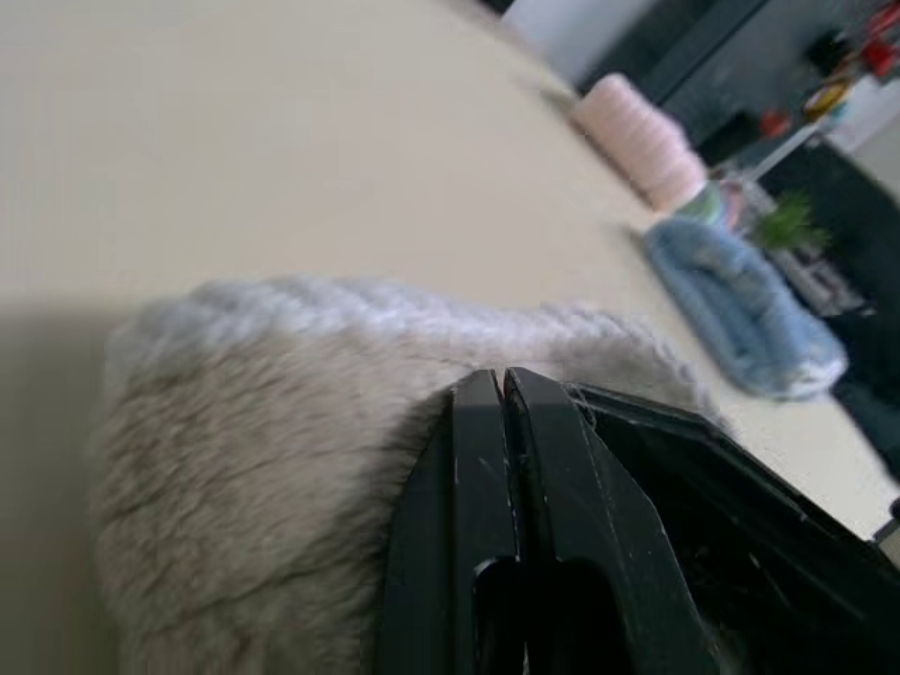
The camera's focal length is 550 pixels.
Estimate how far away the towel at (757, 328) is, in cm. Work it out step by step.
Actual span ≈ 15.6 cm
Edges: (662, 223), (816, 393)
Apparent span = √((816 - 662)² + (393 - 223)²) = 229 px
Depth = focal length · actual span / apparent span = 550 · 15.6 / 229 = 37.5 cm
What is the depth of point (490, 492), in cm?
6.4
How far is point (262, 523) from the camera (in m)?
0.065
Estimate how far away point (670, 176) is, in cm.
52.4
